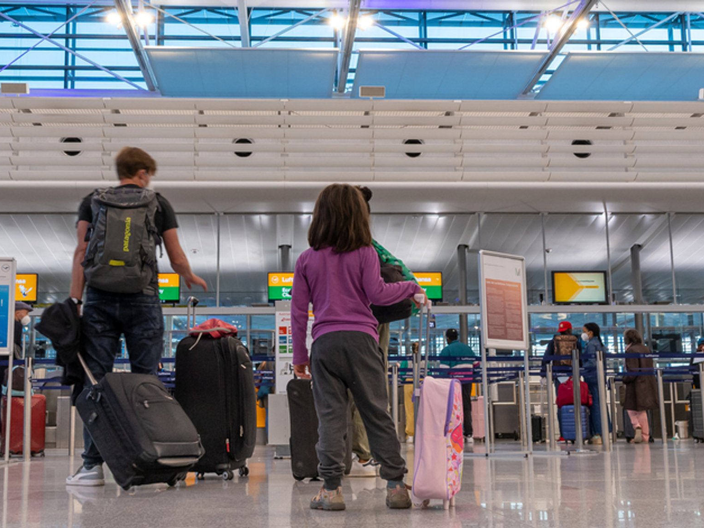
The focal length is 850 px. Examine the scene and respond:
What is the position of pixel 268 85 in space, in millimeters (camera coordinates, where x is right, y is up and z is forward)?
(-1650, 3548, 16899)

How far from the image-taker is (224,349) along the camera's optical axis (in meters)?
4.74

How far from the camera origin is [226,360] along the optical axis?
473 centimetres

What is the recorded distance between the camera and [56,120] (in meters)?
12.8

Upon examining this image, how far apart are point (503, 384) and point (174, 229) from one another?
9.56 meters

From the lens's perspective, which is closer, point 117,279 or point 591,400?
point 117,279

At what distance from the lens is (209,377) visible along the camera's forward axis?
4696 mm

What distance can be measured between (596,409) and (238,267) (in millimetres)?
6004

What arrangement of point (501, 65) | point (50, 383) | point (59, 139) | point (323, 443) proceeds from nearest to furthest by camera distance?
point (323, 443) → point (50, 383) → point (59, 139) → point (501, 65)

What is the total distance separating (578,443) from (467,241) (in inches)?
266

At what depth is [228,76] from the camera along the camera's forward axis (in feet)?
54.1

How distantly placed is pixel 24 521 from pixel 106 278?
1.34 metres

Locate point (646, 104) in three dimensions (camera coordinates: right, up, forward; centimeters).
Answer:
(457, 249, 1335)

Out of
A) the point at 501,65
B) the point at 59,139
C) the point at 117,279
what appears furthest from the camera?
the point at 501,65

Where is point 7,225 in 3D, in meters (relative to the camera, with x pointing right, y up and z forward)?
(-5.49, 0.62, 13.53)

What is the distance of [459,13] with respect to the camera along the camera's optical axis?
772 inches

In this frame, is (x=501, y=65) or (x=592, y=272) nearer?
(x=592, y=272)

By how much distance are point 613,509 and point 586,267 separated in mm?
10995

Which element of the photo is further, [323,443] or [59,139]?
[59,139]

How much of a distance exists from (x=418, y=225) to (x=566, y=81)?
5296 millimetres

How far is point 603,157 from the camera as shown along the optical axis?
1314 centimetres

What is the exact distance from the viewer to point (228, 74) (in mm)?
16372

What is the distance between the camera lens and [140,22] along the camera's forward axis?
14074mm
